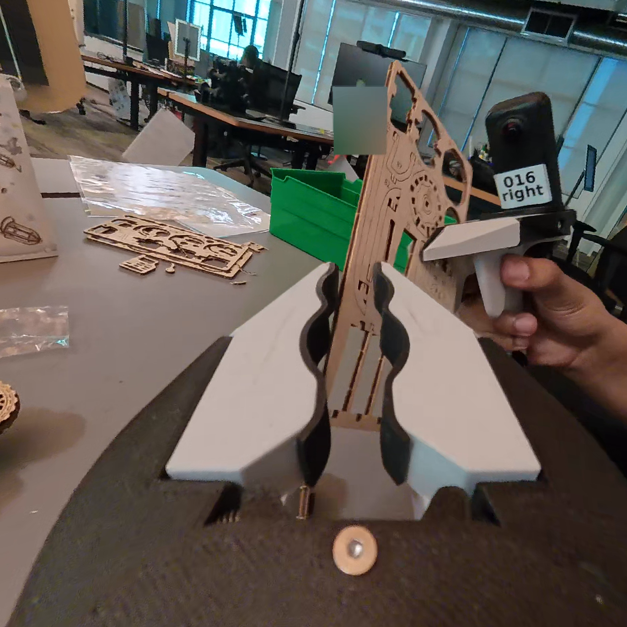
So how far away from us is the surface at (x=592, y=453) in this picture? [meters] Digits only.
0.062
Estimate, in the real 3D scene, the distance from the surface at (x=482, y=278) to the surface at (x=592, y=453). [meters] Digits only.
0.154
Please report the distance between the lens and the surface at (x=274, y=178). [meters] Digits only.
0.563
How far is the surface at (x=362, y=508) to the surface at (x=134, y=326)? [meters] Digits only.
0.238
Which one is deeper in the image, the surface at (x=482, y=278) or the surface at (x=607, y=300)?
surface at (x=607, y=300)
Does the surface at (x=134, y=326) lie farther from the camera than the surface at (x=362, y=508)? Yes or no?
yes
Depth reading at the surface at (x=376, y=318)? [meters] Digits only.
0.156
